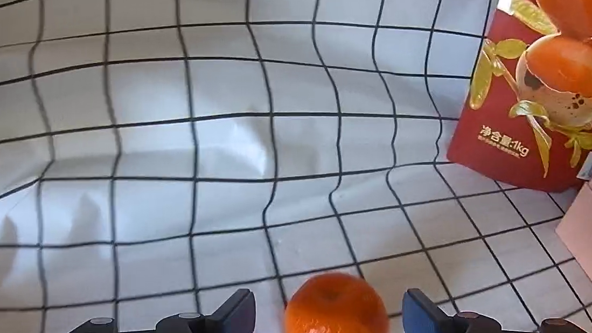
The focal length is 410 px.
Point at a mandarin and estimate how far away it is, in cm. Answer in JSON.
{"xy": [336, 319], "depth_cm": 16.7}
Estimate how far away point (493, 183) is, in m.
0.307
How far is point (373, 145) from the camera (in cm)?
27.4
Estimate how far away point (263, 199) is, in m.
0.238
